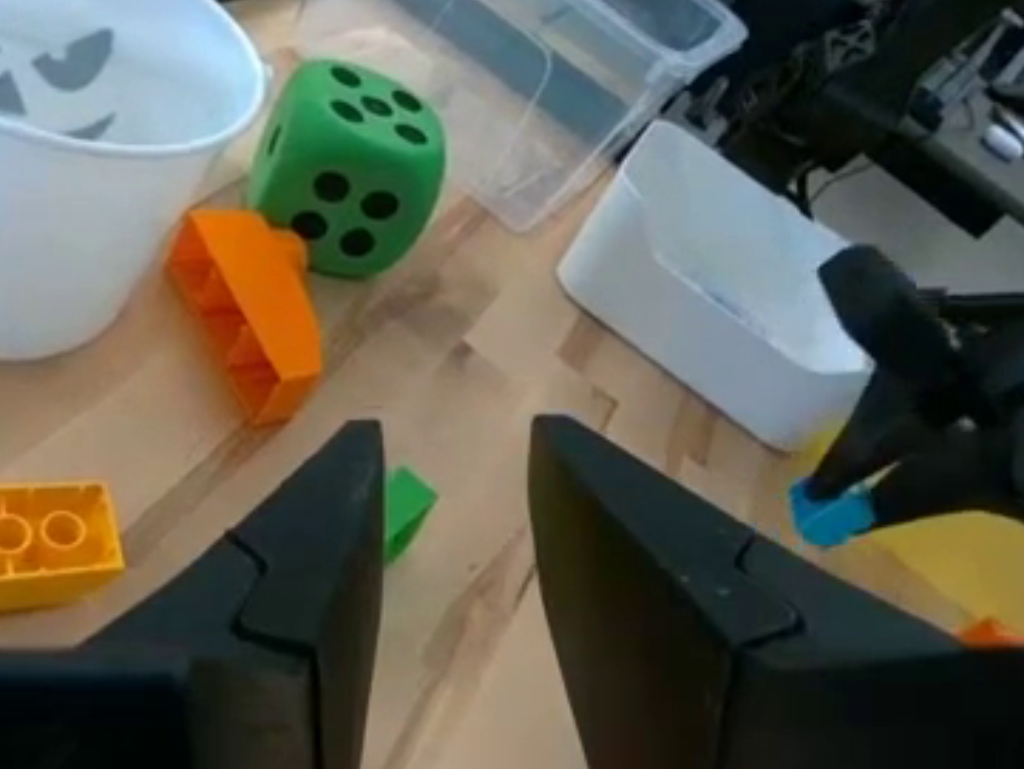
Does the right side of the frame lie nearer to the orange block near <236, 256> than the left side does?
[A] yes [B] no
[B] no
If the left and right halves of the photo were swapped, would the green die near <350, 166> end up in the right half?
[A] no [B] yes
[B] yes
